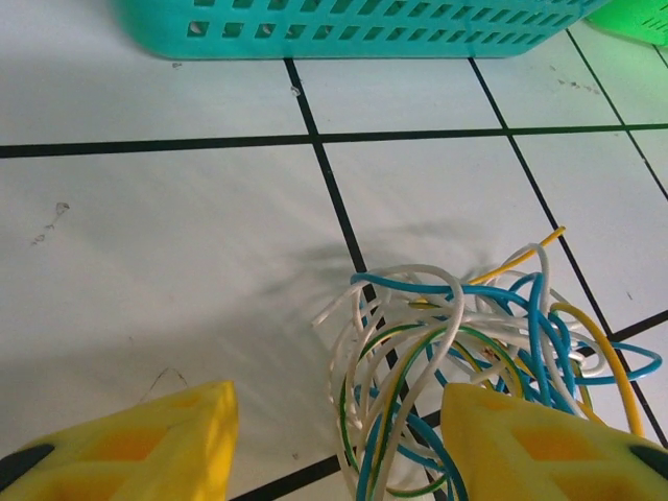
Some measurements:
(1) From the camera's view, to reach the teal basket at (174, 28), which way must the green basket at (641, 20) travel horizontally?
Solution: Left.
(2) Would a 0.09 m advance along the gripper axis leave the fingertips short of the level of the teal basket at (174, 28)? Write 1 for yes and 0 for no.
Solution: 0
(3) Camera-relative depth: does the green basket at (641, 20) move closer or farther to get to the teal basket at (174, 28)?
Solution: Closer.
